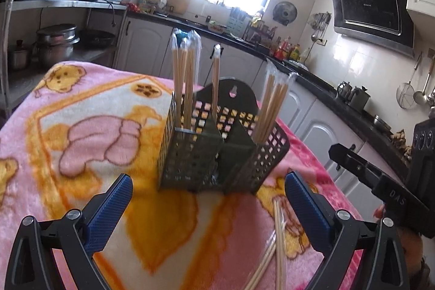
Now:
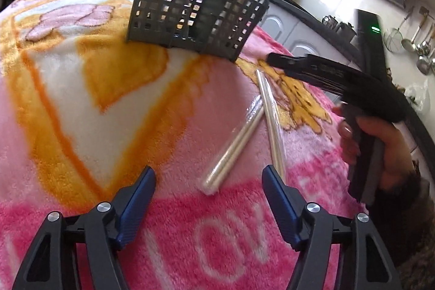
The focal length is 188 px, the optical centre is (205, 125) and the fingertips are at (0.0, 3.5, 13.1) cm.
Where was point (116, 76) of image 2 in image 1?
[157, 236]
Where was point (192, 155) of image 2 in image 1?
out of view
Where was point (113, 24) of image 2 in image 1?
[143, 158]
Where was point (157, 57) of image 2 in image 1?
[188, 208]
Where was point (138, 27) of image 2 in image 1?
[169, 178]
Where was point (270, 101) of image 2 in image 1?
[282, 236]
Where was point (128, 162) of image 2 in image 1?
out of view
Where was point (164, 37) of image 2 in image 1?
[192, 185]
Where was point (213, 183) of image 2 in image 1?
out of view
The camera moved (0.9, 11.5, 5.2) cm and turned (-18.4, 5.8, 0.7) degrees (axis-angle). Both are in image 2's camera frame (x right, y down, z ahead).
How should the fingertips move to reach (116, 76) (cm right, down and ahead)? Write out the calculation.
In image 1: (157, 236)
Lens distortion: too large to triangulate
Depth by eye ≈ 16.2 cm
Right of the camera ≈ -8.5 cm
Down from the camera ≈ -4.7 cm
Offset = (right, down, depth) - fingertips = (-8.5, -4.7, 16.2) - (0.0, 3.5, 13.1) = (-8.5, -8.2, 3.1) cm
Would closing now pinch that exact spot? no
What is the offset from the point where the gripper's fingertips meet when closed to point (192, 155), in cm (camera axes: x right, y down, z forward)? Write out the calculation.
In image 1: out of view, so can't triangulate
Depth by eye ≈ 14.0 cm
Right of the camera = (x - centre x) * depth / focal length = (192 - 205) * 14.0 / 188 = -1.0 cm
Down from the camera = (y - centre y) * depth / focal length = (155 - 125) * 14.0 / 188 = 2.2 cm
Offset = (right, down, depth) - fingertips = (-1.0, 2.2, 14.0) - (0.0, 3.5, 13.1) = (-1.0, -1.3, 0.9) cm
Would closing now pinch that exact spot? maybe
